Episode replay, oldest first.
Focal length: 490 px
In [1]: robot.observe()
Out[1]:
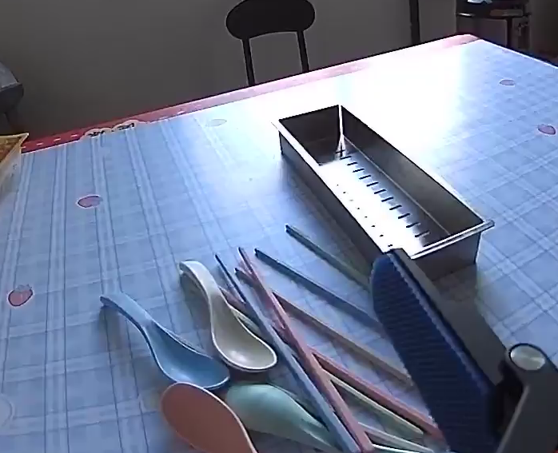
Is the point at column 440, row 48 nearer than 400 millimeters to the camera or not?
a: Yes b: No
b

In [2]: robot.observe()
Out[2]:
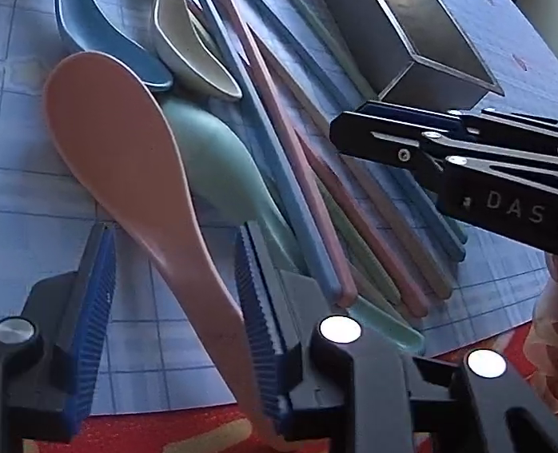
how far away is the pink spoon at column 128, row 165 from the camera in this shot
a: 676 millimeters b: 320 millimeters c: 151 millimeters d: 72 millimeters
c

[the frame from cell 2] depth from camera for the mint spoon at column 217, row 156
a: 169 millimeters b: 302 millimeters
a

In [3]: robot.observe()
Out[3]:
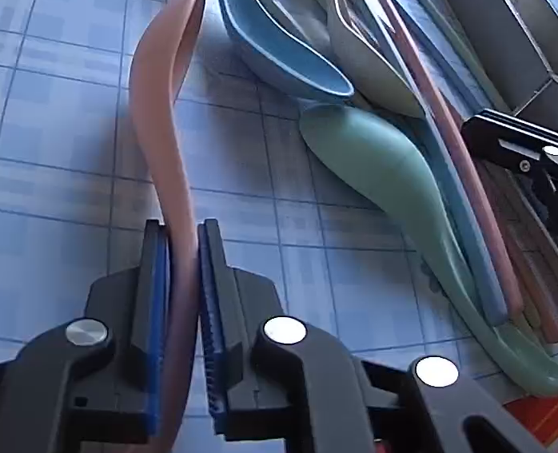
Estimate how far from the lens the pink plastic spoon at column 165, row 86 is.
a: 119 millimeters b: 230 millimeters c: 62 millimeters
a

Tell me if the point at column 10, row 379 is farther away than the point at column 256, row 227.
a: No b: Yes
a

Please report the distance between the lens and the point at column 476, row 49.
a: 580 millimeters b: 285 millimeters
b

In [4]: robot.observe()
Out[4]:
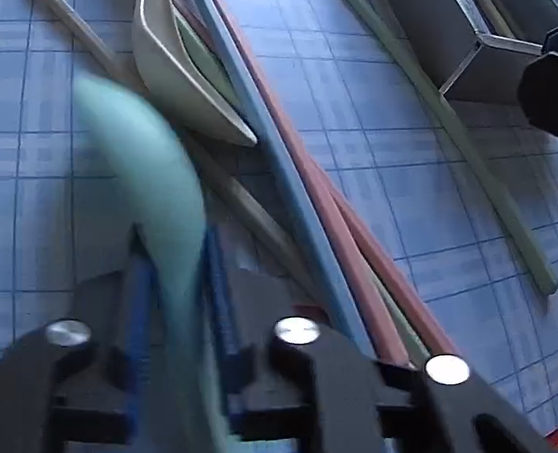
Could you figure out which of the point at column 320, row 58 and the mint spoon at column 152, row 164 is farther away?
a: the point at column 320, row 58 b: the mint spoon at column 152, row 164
a

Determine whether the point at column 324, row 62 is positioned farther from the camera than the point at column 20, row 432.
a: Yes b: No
a

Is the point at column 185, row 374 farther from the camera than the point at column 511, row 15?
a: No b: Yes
a

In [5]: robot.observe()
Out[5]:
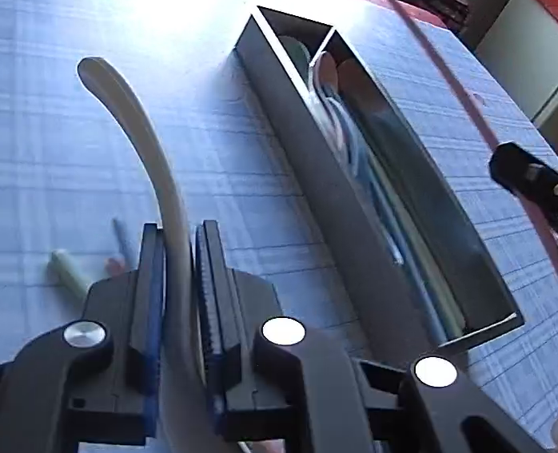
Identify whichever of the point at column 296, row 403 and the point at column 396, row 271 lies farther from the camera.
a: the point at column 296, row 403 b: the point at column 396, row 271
b

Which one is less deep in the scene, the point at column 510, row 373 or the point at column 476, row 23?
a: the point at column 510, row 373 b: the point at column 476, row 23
a

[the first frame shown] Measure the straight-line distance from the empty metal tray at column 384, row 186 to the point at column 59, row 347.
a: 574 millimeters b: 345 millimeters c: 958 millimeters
b

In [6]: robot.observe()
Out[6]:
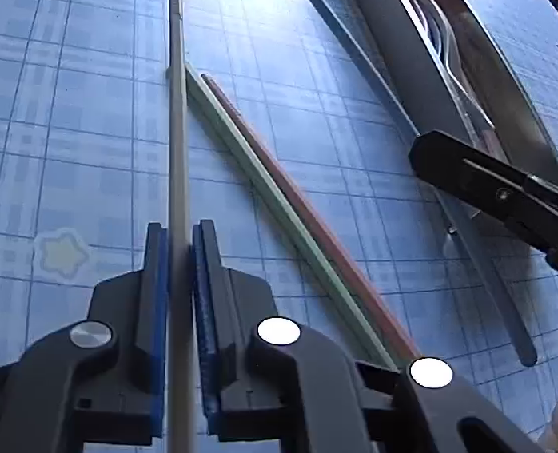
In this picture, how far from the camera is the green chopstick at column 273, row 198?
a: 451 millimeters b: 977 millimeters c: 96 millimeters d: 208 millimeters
d

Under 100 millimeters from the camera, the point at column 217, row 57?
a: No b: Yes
a

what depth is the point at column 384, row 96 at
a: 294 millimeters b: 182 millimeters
a

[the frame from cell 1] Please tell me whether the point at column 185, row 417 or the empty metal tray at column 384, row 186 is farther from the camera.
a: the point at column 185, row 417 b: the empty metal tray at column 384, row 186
b

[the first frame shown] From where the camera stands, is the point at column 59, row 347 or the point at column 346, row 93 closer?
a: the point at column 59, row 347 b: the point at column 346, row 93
a

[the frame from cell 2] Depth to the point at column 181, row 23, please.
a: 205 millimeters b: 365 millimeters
a

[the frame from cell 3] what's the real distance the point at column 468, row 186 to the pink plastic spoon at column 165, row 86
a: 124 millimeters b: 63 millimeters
a

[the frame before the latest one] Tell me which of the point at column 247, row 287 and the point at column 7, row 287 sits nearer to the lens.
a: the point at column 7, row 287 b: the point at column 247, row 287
b

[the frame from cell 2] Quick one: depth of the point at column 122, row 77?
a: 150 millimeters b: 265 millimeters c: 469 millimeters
a

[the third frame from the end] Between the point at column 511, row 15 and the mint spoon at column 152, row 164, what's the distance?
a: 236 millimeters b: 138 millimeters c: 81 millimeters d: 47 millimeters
a

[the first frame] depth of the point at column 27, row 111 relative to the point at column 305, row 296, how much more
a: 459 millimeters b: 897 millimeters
b

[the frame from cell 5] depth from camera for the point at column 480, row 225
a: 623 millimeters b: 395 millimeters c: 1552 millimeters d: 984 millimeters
b

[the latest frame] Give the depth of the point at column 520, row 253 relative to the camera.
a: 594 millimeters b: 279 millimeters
b

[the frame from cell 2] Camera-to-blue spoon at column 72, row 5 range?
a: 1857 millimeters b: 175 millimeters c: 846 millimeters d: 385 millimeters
b

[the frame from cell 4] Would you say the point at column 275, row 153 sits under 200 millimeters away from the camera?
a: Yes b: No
a

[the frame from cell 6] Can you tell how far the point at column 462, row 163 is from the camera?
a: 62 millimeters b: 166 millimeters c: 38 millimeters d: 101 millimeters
b

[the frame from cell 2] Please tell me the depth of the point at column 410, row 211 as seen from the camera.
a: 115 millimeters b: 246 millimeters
b

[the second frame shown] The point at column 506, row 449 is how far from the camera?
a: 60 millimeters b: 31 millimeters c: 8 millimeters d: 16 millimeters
a

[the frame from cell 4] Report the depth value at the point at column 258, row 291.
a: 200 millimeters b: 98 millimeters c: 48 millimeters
b

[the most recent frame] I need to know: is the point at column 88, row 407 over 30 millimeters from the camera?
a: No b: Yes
b

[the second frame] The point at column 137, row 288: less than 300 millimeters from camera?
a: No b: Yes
b

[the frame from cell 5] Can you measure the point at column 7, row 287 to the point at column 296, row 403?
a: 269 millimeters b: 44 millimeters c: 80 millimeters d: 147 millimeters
d

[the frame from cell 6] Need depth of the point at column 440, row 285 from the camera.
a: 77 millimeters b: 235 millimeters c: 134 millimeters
b

